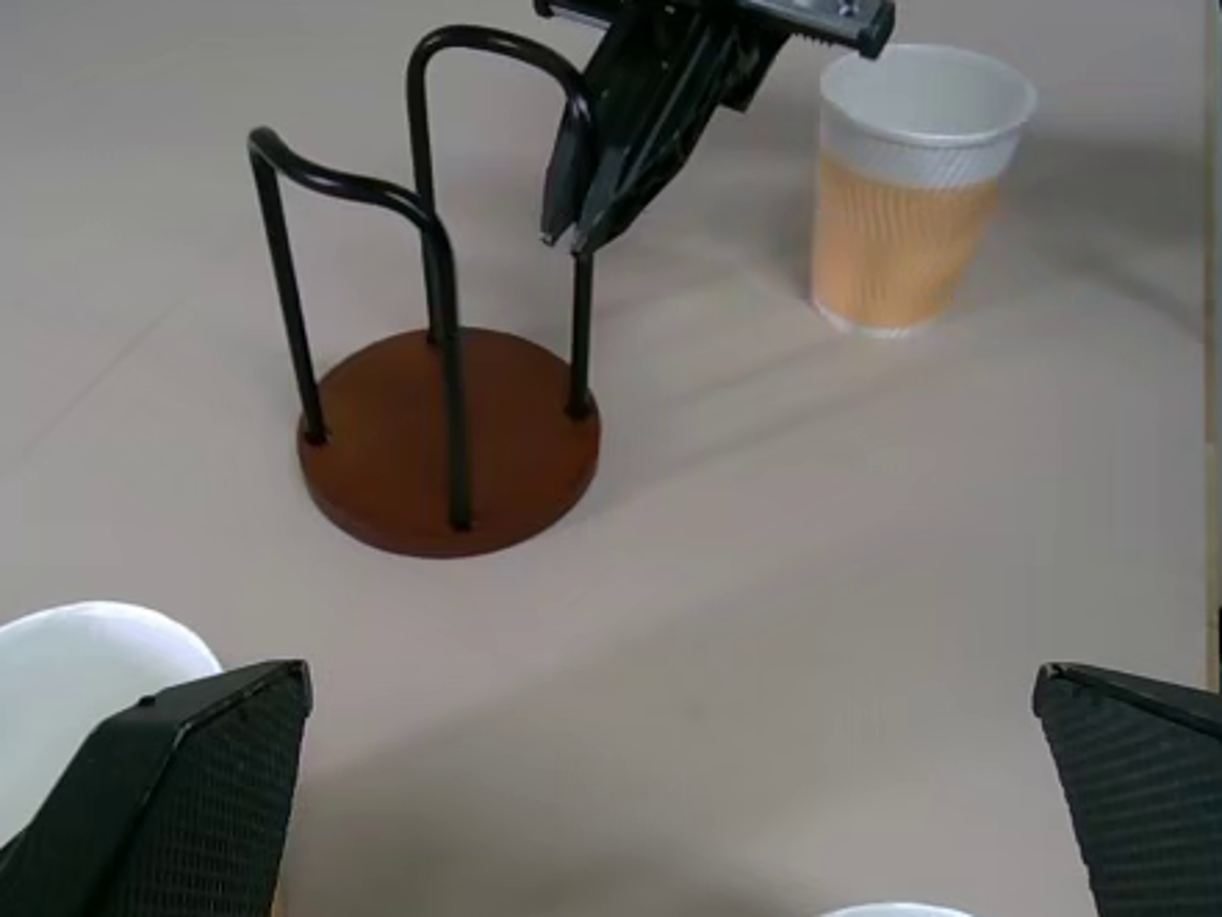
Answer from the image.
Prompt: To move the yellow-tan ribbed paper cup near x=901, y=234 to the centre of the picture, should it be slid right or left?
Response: left

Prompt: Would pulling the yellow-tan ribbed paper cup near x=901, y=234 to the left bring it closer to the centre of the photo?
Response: yes

